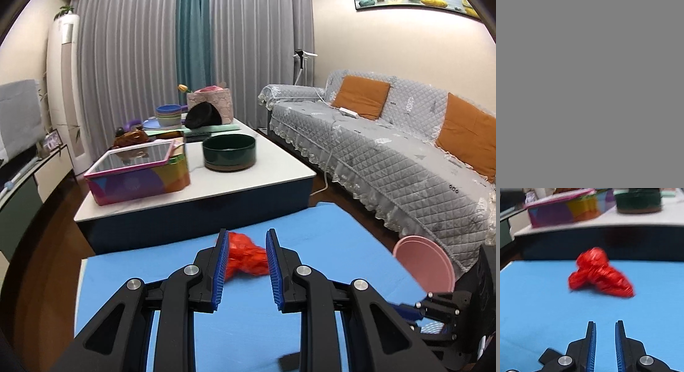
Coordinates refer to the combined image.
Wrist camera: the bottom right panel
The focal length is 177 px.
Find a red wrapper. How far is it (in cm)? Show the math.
Pixel: (602, 274)
Opposite edges: (600, 292), (606, 254)
Size in pixels = sqrt((606 - 600)^2 + (292 - 254)^2) = 38 px
True size ≈ 7.8 cm
Distance from the camera = focal length * true size / size in pixels = 177 * 7.8 / 38 = 36.3 cm
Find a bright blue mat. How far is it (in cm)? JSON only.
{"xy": [677, 303], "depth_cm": 30.1}
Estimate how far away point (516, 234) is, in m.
0.550
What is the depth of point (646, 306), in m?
0.310
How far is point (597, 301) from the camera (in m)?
0.344
